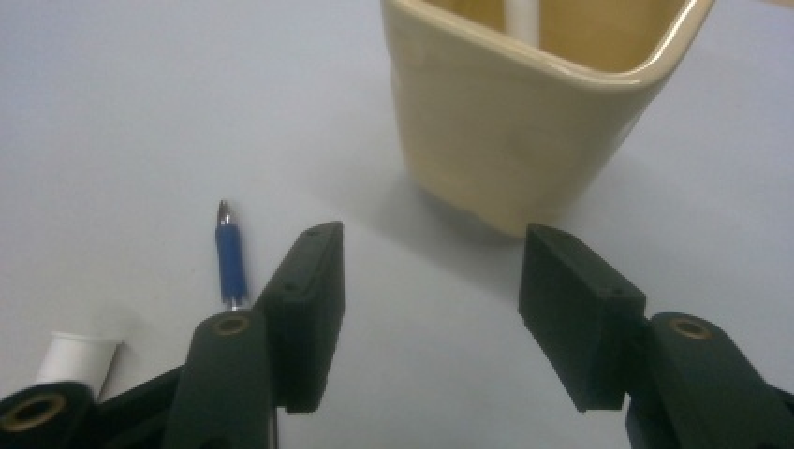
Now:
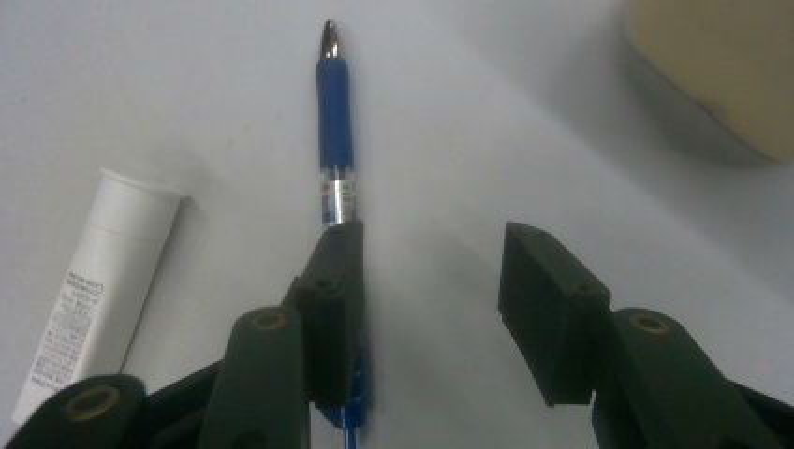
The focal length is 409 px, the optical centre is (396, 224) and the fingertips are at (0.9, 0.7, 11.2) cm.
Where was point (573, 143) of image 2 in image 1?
[399, 250]
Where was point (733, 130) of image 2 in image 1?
[488, 222]
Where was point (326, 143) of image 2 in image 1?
[225, 282]
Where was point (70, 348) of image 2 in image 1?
out of view
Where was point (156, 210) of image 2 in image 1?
[96, 356]
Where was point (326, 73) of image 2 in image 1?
[222, 235]
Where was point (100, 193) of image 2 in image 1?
[50, 351]
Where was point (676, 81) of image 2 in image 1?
[444, 200]
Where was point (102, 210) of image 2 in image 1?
[50, 363]
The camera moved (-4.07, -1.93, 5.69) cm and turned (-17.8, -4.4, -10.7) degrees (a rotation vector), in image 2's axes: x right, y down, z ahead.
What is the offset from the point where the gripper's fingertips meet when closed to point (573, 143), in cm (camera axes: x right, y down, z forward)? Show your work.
Same point in image 1: (399, 250)
Lens distortion: small
Corrected for the turn = (399, 250) rotated by (17.8, 4.4, 10.7) degrees = (438, 125)
Disparity in x = 438 - 573 = -135 px
Pixels from centre = 438 - 396 = 42 px
Depth = (focal length · move right - pixels from centre · move ahead) / disparity = (409 · (-4.07) - 42 · 5.69) / (-135) = (-1664.63 - 238.98) / (-135) = -1903.61 / (-135) = 14.1 cm
Right of the camera = (x - centre x) · depth / focal length = (573 - 396) · 14.1 / 409 = 6.1 cm
Down from the camera = (y - centre y) · depth / focal length = (143 - 224) · 14.1 / 409 = -2.8 cm
From the fingertips = (right, down, depth) - fingertips = (6.1, -2.8, 14.1) - (0.9, 0.7, 11.2) = (5.2, -3.5, 2.9) cm
Between the fingers? no
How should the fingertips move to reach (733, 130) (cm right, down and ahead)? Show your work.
Same point in image 1: (488, 222)
Lens distortion: small
Corrected for the turn = (488, 222) rotated by (17.8, 4.4, 10.7) degrees = (538, 112)
Disparity in x = 538 - 733 = -195 px
Pixels from centre = 538 - 396 = 142 px
Depth = (focal length · move right - pixels from centre · move ahead) / disparity = (409 · (-4.07) - 142 · 5.69) / (-195) = (-1664.63 - 807.98) / (-195) = -2472.61 / (-195) = 12.7 cm
Right of the camera ≈ 10.6 cm
Down from the camera ≈ -3.0 cm
From the fingertips = (right, down, depth) - fingertips = (10.6, -3.0, 12.7) - (0.9, 0.7, 11.2) = (9.7, -3.7, 1.5) cm
Between the fingers? no
